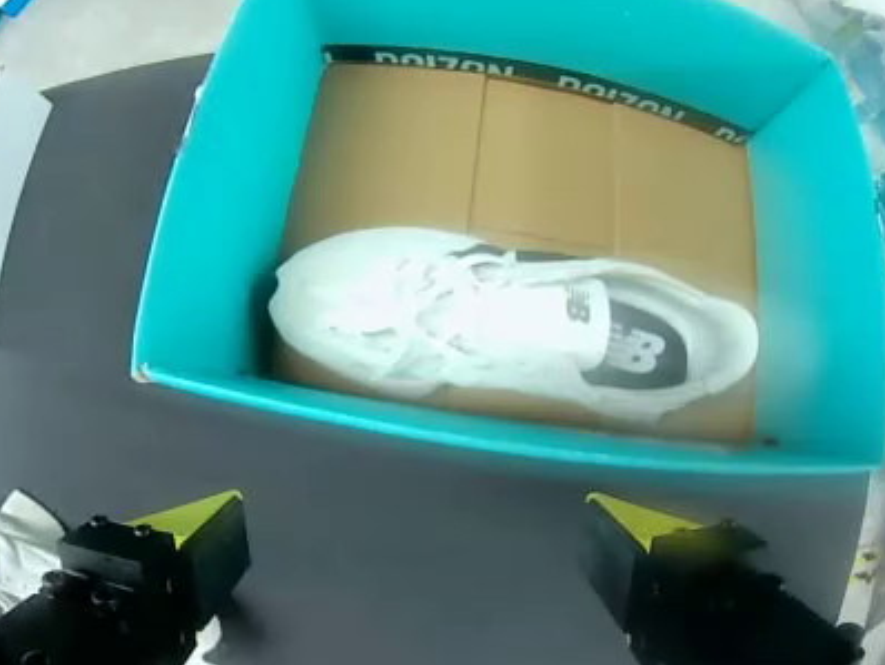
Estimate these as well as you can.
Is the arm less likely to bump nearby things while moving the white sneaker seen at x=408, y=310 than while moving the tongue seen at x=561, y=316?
no
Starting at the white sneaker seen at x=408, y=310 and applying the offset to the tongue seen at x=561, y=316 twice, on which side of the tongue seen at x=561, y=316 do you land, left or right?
right
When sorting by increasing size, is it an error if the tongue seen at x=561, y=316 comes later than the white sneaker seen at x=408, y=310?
yes
